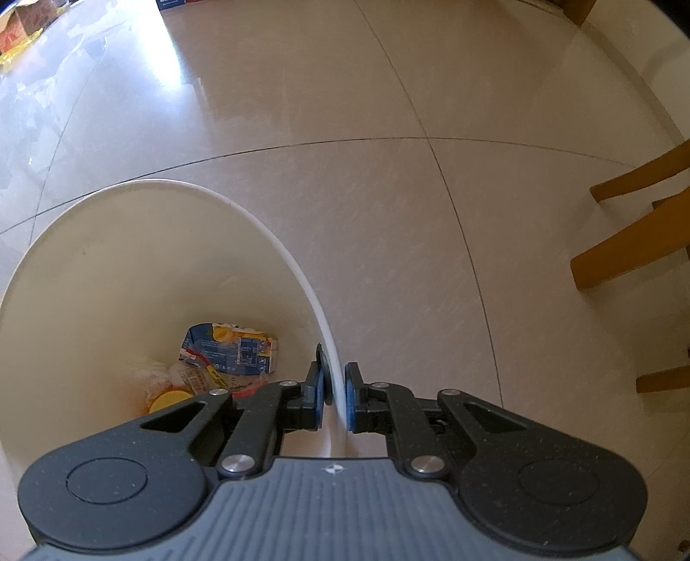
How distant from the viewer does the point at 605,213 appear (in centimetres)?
49.4

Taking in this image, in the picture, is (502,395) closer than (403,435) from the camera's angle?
No

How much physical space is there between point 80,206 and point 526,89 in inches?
35.01

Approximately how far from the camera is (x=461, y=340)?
1.332 ft

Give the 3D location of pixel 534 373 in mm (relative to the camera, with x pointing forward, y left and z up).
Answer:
(401, -289, -112)

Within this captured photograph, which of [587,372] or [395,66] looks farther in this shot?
[395,66]

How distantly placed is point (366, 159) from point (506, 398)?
0.412m

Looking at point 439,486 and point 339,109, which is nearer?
point 439,486

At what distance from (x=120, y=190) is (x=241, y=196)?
31.7 cm

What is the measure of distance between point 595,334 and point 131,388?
666mm

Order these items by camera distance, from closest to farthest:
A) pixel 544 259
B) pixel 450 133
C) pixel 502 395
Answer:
1. pixel 502 395
2. pixel 544 259
3. pixel 450 133

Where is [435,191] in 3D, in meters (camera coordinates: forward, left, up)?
(0.461, -0.149, 0.162)

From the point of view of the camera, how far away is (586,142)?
0.550m

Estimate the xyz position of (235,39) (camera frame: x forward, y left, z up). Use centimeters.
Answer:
(54.7, 24.3, 60.6)

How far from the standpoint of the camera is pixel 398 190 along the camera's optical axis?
45.7cm

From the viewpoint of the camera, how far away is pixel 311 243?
16.75 inches

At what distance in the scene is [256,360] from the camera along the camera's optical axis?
0.324m

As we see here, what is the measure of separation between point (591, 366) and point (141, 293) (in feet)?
2.054

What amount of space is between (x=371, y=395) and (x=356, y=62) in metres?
0.681

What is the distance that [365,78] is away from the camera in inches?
20.58

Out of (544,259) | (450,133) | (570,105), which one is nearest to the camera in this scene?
(544,259)

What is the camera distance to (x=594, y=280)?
1.324 feet

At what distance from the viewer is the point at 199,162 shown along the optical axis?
1.481ft
